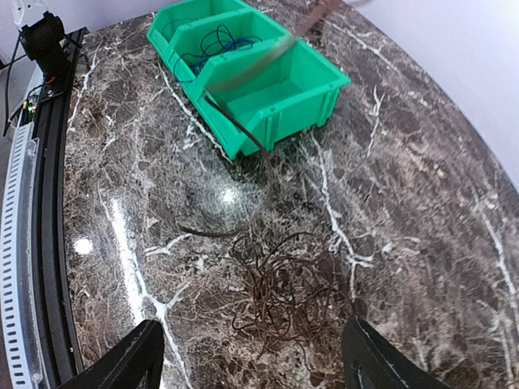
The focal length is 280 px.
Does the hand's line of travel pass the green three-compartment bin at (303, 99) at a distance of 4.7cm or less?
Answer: No.
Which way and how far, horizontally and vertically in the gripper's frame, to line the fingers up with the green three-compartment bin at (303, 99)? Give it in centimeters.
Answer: Right 5.9cm; up 5.6cm.
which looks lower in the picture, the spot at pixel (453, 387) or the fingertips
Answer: The spot at pixel (453, 387).
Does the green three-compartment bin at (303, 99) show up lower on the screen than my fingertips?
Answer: No.
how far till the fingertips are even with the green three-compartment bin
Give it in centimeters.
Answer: 26.2cm.
